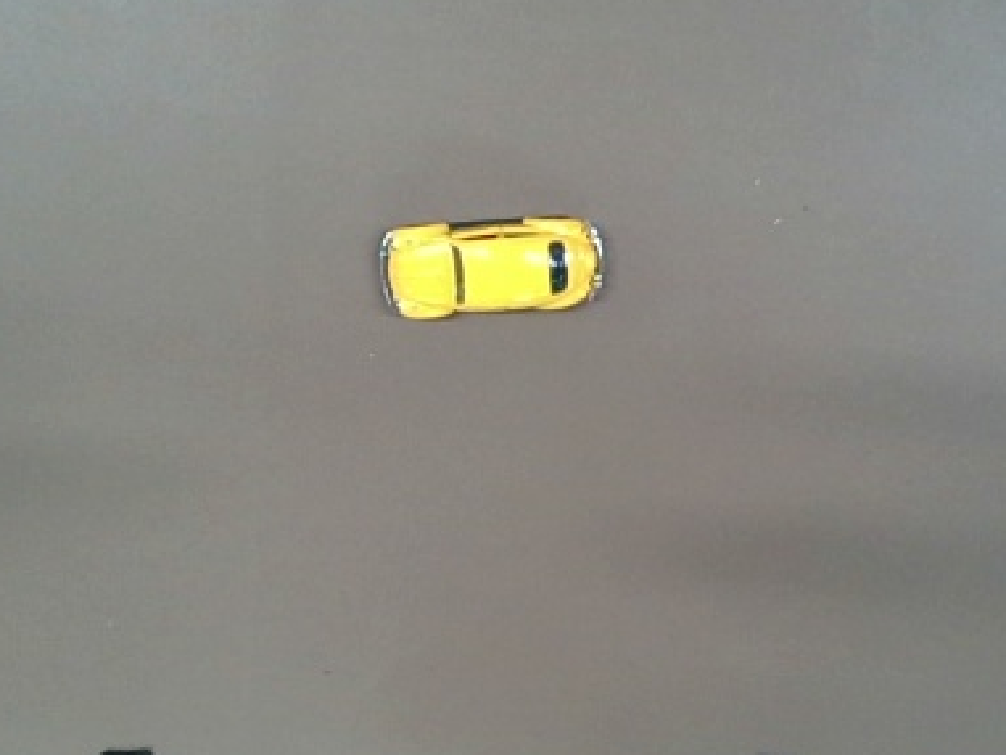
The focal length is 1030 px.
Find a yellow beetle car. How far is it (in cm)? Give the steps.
Location: (481, 265)
Edge pixels: (380, 274), (604, 259)
Size in the image = √((604 − 380)² + (274 − 259)²) = 225 px
True size ≈ 11.3 cm
Distance from the camera = focal length × true size / size in the image = 1030 × 11.3 / 225 = 51.7 cm
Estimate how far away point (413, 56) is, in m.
0.51
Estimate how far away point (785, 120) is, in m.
0.51
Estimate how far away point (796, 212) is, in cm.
52.6
